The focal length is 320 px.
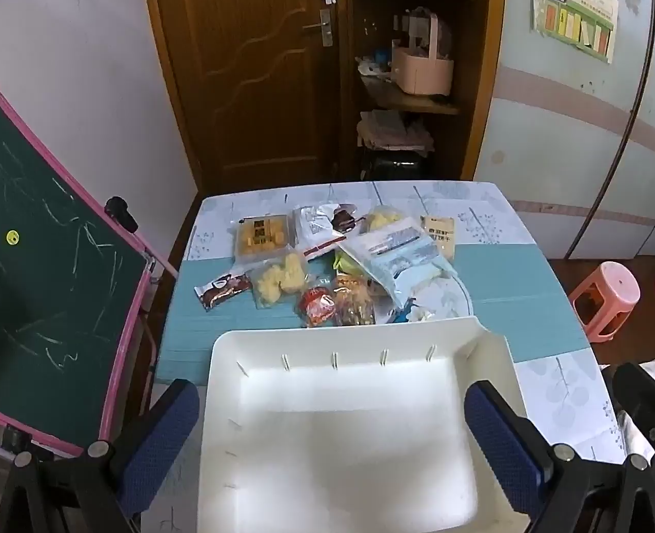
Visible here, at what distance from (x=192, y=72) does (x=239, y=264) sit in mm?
1326

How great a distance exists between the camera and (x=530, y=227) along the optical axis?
1.214 m

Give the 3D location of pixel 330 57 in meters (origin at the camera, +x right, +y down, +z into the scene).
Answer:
(0.012, -0.981, 1.248)

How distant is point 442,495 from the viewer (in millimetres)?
262

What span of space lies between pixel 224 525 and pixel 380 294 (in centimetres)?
35.9

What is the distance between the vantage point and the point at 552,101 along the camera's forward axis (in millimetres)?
772

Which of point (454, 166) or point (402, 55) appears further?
point (454, 166)

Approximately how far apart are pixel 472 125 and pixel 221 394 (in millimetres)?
998

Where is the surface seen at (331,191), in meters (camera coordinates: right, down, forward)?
(0.007, -0.154, 0.636)

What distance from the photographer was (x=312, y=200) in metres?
0.618

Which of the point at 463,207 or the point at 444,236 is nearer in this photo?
the point at 444,236

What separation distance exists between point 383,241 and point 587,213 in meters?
1.374

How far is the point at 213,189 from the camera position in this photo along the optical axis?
1769 mm

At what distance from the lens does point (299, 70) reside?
1.290 m

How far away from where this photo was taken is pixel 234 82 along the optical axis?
4.291ft

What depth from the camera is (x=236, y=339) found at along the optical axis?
328 mm

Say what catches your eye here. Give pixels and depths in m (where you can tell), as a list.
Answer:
- brown bar (222, 290): 0.455 m
- large pale blue bag (401, 258): 0.426 m
- yellow cracker pack (261, 238): 0.489 m
- green chalkboard easel (22, 273)
- red packet (320, 307): 0.412 m

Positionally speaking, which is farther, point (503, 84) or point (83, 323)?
point (503, 84)
